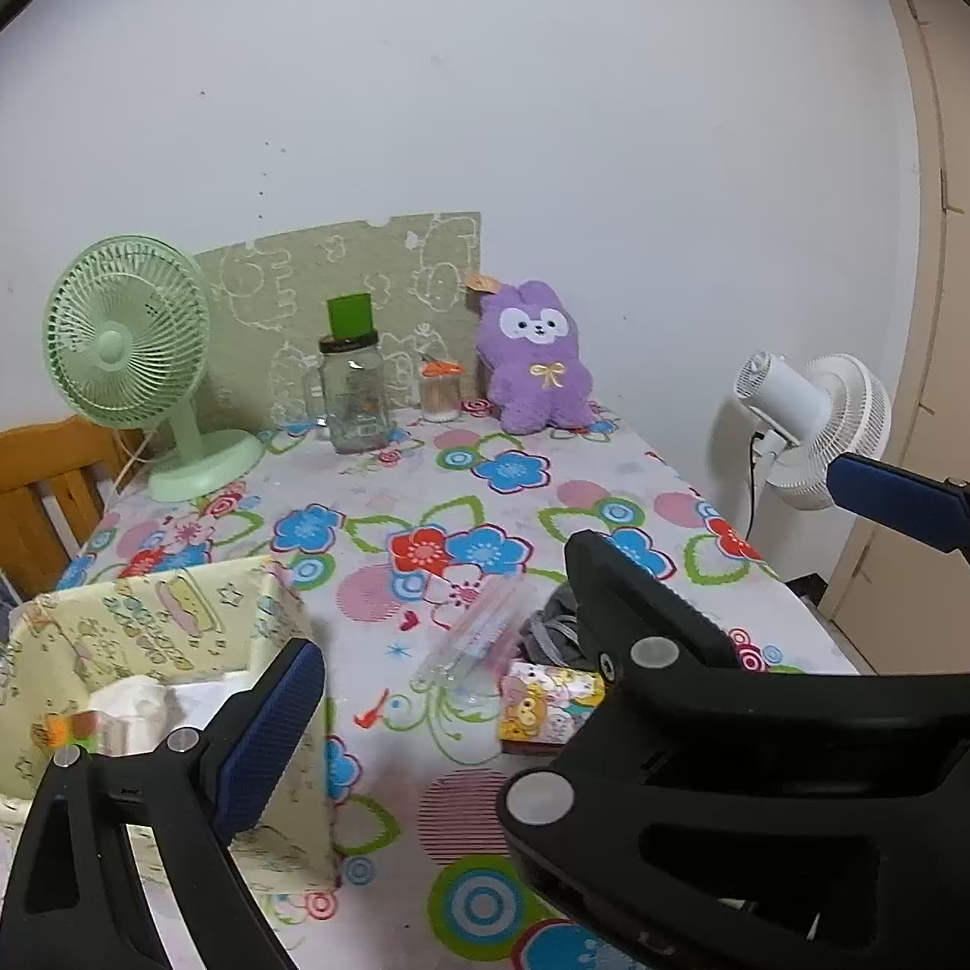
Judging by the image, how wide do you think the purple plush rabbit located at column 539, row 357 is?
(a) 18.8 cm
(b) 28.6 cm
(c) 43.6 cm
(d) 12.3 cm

d

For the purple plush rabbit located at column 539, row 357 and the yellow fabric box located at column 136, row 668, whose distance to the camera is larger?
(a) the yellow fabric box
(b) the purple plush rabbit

b

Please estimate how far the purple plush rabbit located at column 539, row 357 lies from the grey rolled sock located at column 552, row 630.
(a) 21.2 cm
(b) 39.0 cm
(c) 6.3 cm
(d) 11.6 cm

b

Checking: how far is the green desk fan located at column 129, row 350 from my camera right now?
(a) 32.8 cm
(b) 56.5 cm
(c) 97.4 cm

a

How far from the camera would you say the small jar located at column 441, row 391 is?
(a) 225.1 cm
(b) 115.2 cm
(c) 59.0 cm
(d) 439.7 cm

c

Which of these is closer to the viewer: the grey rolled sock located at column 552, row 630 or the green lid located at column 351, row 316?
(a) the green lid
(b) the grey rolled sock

b

